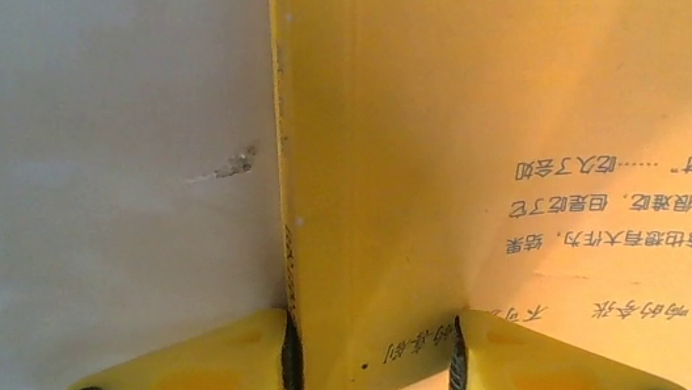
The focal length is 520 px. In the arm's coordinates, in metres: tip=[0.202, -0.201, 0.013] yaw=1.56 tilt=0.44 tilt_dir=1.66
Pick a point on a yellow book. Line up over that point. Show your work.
Yellow book: pixel (513, 65)
Going straight down, the gripper lands at: (377, 336)
Gap right in the picture ≈ 0.014 m
Gap up in the picture ≈ 0.051 m
Picture right, in the arm's axes = (cos(yaw), sin(yaw)) = (cos(1.56), sin(1.56)) = (0.011, 1.000)
Picture up, in the arm's axes = (-sin(yaw), cos(yaw)) = (-1.000, 0.011)
Move = gap right * picture right + gap up * picture up = 0.014 * (0.011, 1.000) + 0.051 * (-1.000, 0.011) = (-0.051, 0.015) m
New position = tip + move = (0.202, -0.201) + (-0.051, 0.015) = (0.151, -0.186) m
Distance to move = sqrt((-0.051)^2 + 0.015^2) = 0.053 m
Lined up before the move (within 0.02 m)? 0.053 >= 0.02, so no
